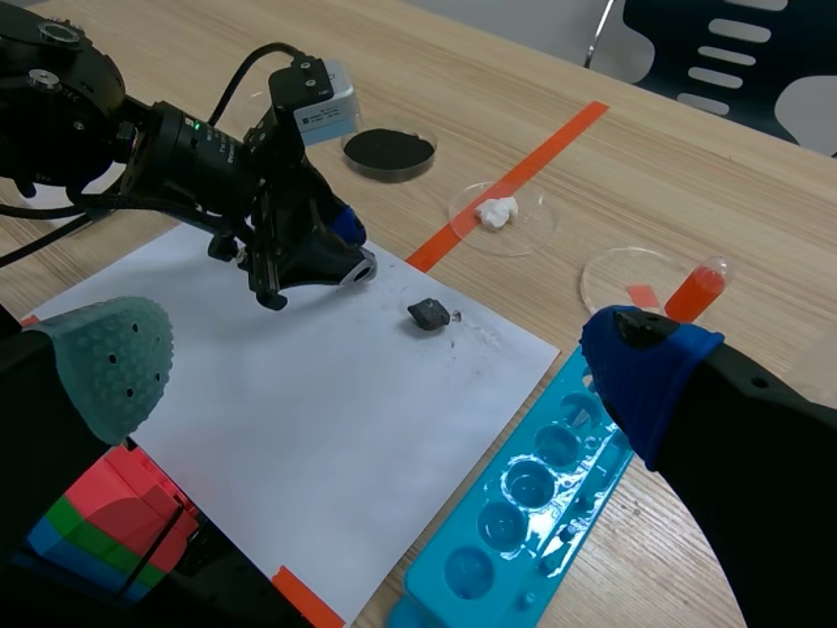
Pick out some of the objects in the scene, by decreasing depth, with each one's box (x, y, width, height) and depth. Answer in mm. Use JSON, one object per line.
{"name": "black chair", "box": [624, 0, 213, 143], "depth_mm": 870}
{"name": "petri dish with black powder", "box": [341, 118, 96, 65], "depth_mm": 480}
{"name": "clear petri dish", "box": [449, 182, 109, 74], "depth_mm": 431}
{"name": "white cotton ball", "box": [476, 198, 42, 32], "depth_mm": 419}
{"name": "clear petri dish", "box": [579, 247, 109, 67], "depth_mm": 397}
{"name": "red test tube", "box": [664, 256, 70, 67], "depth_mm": 326}
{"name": "white paper sheet", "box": [35, 226, 522, 398], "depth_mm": 308}
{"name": "blue test tube rack", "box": [387, 348, 246, 280], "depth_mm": 231}

